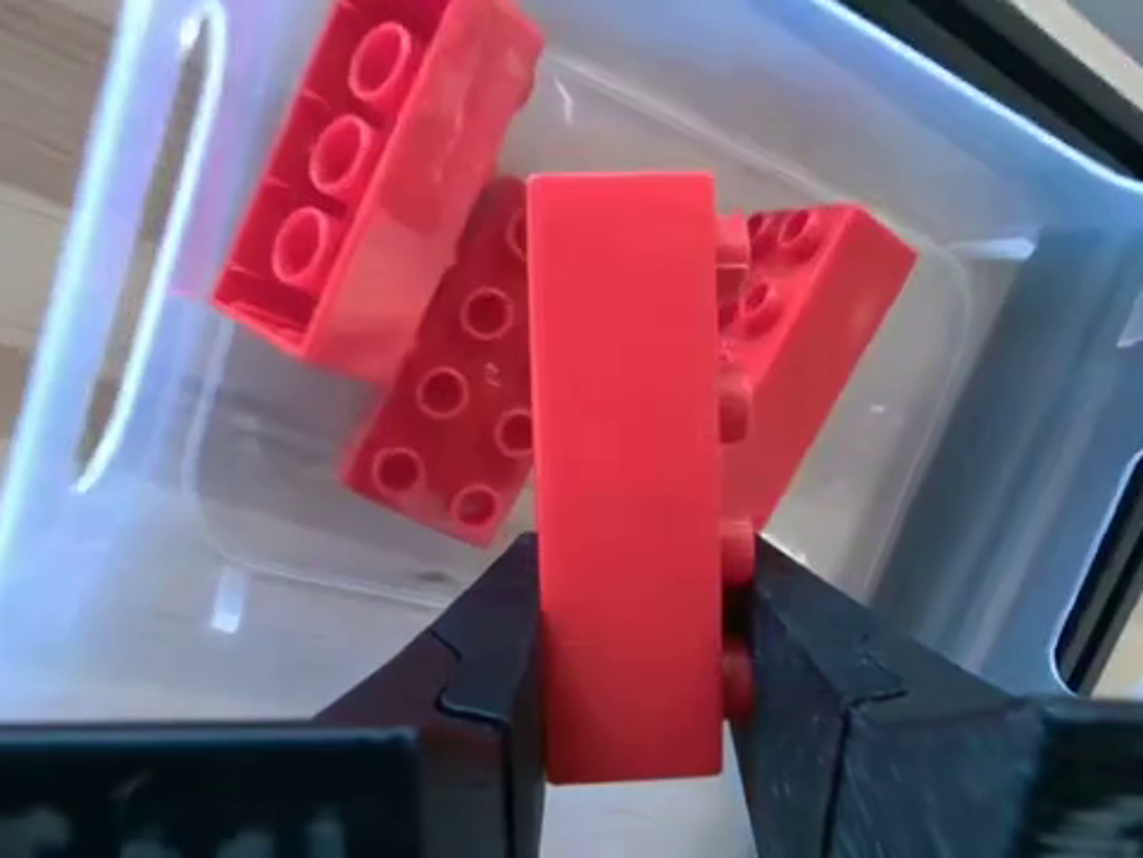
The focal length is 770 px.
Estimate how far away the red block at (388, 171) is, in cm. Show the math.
Actual span ≈ 3.3 cm
Edge pixels: (284, 128), (471, 206)
Apparent span = √((471 − 284)² + (206 − 128)²) = 203 px
Depth = focal length × actual span / apparent span = 770 × 3.3 / 203 = 12.5 cm
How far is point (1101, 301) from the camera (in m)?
0.19
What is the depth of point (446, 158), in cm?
12.2
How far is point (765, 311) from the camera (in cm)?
14.7
